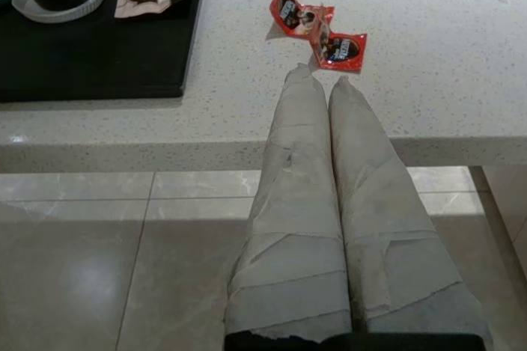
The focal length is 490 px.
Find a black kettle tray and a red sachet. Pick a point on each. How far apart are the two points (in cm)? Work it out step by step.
Black kettle tray: pixel (11, 59), depth ≈ 47.1 cm
Red sachet: pixel (337, 48), depth ≈ 48.4 cm
Offset in the image plane ≈ 31.9 cm
Depth offset = 48.4 - 47.1 = 1.3 cm
Distance = √(offset in the image plane² + depth offset²) = √(31.9² + 1.3²) = 31.9 cm
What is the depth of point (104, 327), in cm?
121.8
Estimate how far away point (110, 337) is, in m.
1.201
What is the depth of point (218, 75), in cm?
45.8
